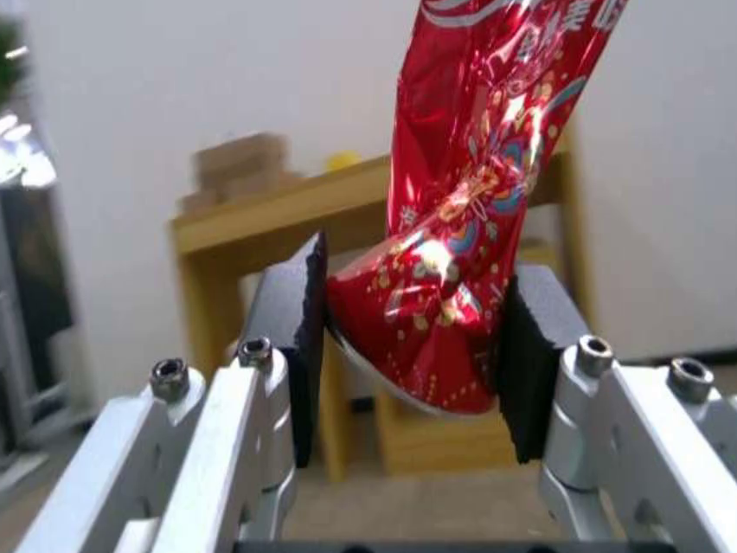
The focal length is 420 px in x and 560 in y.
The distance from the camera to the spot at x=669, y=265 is 160.0 centimeters.
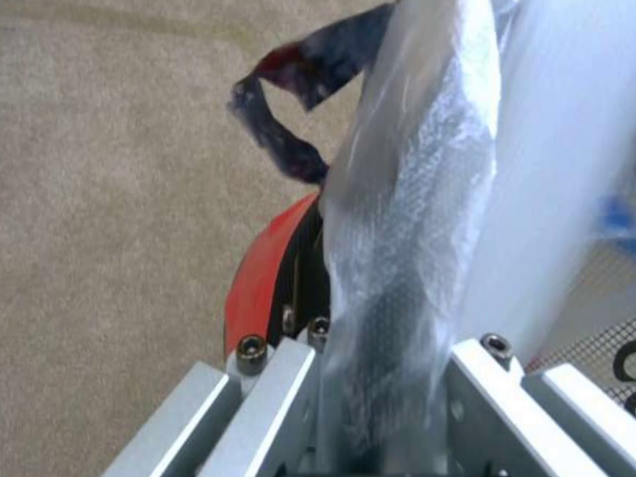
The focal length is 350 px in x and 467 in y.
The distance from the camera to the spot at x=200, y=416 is 7.4 centimeters.
